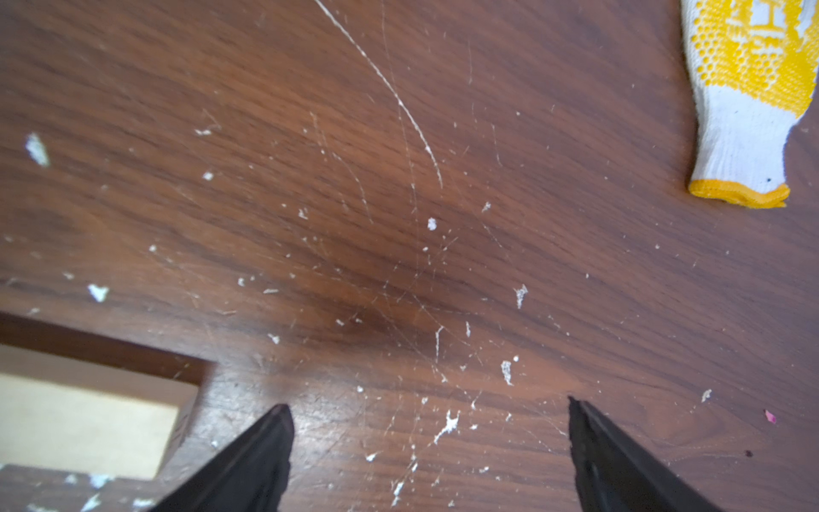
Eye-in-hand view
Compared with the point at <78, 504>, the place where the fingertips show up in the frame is higher.
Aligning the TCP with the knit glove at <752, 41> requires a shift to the right.
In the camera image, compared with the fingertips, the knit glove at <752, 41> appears higher.
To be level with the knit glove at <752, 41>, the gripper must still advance 0.14 metres.
